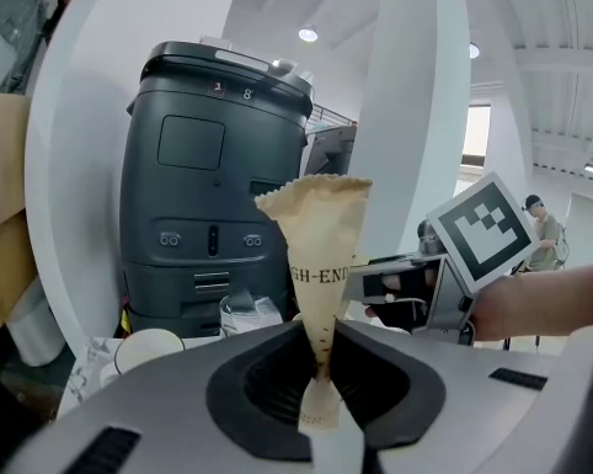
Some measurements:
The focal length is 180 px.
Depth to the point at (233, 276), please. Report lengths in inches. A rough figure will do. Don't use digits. Twenty-two inches
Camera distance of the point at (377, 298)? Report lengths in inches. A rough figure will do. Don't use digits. Six inches
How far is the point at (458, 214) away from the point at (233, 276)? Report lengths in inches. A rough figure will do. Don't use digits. Twenty-two inches
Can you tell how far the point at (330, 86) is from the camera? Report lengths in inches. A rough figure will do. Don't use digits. One hundred seventy-three inches
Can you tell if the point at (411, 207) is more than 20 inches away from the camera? No
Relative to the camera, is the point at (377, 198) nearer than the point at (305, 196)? No
